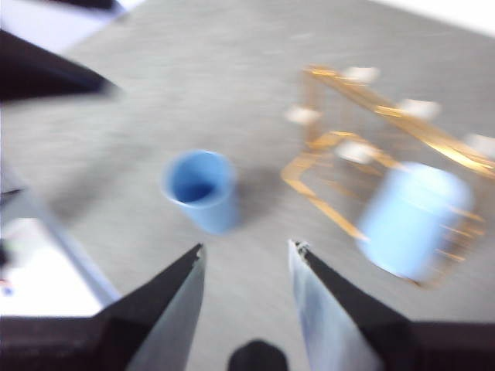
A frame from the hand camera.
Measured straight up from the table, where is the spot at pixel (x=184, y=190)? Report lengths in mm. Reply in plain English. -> Relative to the table, the height of the spot at pixel (x=184, y=190) is 57 mm.
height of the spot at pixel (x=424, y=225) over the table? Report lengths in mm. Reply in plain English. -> Relative to the table, the height of the spot at pixel (x=424, y=225) is 125 mm.
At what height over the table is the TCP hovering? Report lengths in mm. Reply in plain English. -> To bring its tips level with the table, the hand must descend 321 mm.
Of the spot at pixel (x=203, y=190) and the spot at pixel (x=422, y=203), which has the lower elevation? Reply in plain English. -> The one that's lower is the spot at pixel (x=203, y=190).
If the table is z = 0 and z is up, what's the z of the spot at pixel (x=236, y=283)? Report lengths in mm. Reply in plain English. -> Measured up from the table, the spot at pixel (x=236, y=283) is at 0 mm.
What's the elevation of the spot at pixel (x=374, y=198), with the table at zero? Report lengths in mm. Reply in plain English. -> The spot at pixel (x=374, y=198) is 0 mm above the table.
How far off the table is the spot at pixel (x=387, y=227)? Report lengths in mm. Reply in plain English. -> The spot at pixel (x=387, y=227) is 104 mm above the table.
